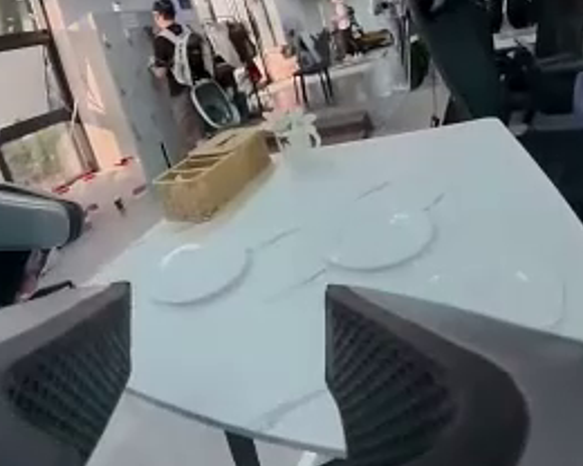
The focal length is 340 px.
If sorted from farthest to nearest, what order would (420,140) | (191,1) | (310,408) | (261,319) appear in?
(191,1)
(420,140)
(261,319)
(310,408)

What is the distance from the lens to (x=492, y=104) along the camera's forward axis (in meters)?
0.960

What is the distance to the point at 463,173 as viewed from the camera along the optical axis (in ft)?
1.811

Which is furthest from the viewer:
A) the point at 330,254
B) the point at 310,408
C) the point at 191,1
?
the point at 191,1

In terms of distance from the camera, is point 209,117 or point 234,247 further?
point 209,117

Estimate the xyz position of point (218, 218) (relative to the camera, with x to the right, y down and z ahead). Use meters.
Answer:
(-0.138, -0.025, 0.646)

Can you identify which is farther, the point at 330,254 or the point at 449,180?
the point at 449,180

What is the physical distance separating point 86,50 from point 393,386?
3348 millimetres

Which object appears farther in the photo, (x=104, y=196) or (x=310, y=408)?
(x=104, y=196)

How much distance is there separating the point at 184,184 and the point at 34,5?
11.100 feet

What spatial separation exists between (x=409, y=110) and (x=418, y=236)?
9.700 feet

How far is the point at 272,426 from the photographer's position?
0.282 metres

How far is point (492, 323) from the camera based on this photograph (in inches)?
2.99

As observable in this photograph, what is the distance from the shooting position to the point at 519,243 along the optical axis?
38.0cm

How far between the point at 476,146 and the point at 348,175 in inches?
9.95

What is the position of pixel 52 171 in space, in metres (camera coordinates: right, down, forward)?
(-2.206, -0.462, 2.643)

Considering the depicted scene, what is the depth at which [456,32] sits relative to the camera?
875 millimetres

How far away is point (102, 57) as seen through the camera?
92.40 inches

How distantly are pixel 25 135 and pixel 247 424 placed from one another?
3.244 m

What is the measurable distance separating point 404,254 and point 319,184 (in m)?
0.293

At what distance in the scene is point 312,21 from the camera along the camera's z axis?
451.5 centimetres

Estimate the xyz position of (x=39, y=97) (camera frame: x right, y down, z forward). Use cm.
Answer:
(-234.1, -114.4, 241.5)

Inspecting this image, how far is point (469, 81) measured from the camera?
86.5cm
